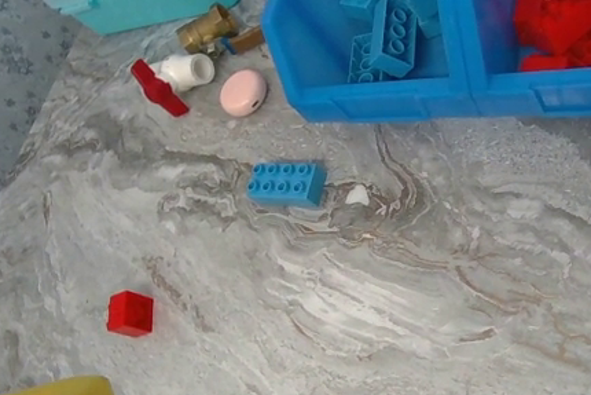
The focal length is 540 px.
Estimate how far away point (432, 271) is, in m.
0.38
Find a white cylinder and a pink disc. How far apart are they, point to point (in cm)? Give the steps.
White cylinder: pixel (188, 72), depth ≈ 54.5 cm
Pink disc: pixel (245, 92), depth ≈ 51.9 cm
Offset across the image ≈ 6.9 cm
Depth offset = 54.5 - 51.9 = 2.6 cm
Straight-line distance = √(offset across the image² + depth offset²) = √(6.9² + 2.6²) = 7.4 cm
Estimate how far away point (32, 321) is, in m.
0.55
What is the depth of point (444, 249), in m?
0.38
